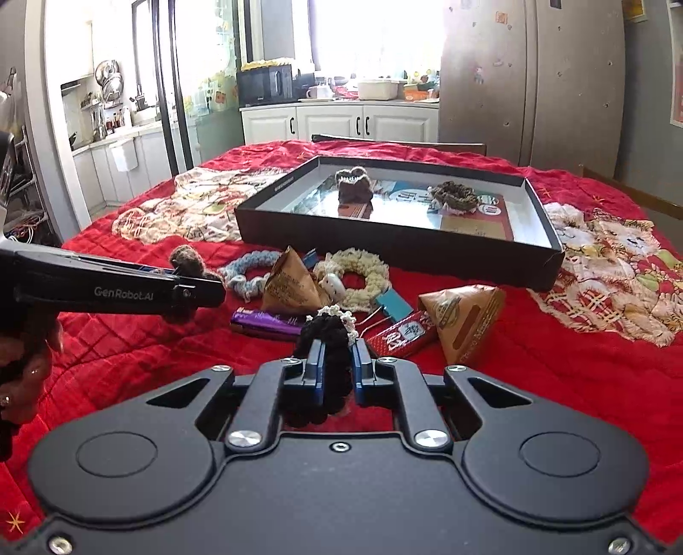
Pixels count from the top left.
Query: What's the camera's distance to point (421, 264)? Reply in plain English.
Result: As far as I can tell, point (421, 264) is 27.2 cm from the camera.
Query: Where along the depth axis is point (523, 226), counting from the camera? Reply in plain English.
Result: Point (523, 226) is at a depth of 32.1 cm.
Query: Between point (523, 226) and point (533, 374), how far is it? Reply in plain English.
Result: Measured point to point, point (533, 374) and point (523, 226) are 20.9 cm apart.
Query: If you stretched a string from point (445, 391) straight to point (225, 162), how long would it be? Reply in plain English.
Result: Point (445, 391) and point (225, 162) sit about 69.4 cm from each other.
